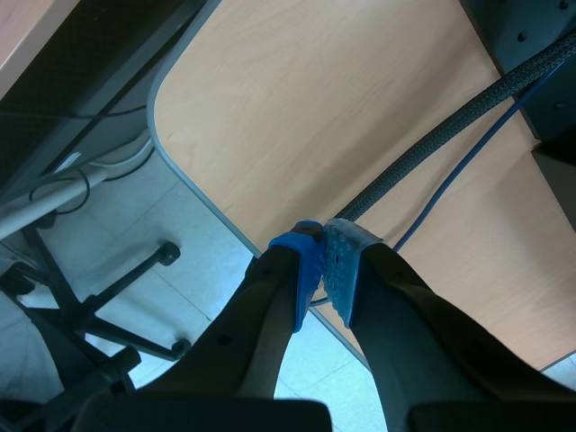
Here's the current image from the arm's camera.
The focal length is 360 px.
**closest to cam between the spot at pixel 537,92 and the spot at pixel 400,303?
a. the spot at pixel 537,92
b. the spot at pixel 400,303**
b. the spot at pixel 400,303

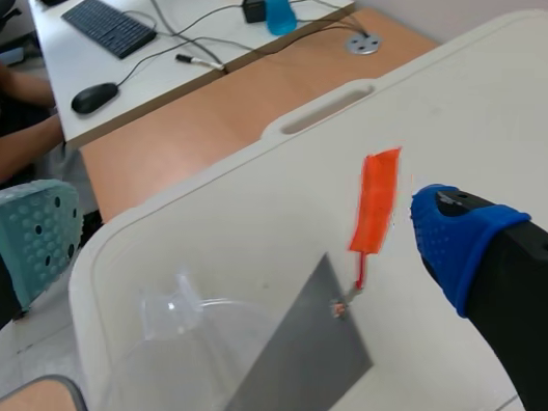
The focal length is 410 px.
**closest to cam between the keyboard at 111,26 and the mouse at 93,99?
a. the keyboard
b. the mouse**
b. the mouse

